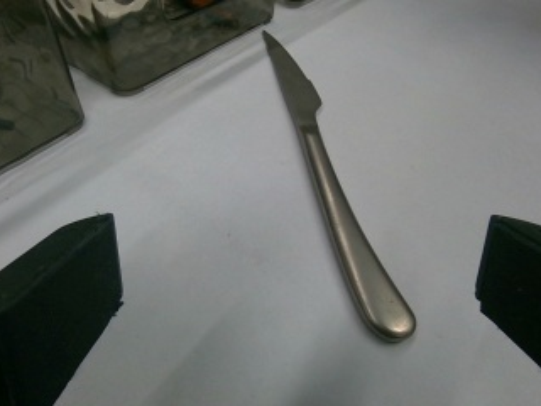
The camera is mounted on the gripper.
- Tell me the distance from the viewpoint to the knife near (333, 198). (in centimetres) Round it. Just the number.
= 17
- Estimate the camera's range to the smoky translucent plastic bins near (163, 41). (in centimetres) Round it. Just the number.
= 21
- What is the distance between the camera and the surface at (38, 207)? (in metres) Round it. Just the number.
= 0.15
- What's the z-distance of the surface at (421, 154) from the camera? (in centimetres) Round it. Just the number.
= 20
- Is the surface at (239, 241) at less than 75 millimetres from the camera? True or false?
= false
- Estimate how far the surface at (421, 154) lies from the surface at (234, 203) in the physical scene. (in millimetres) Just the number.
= 109
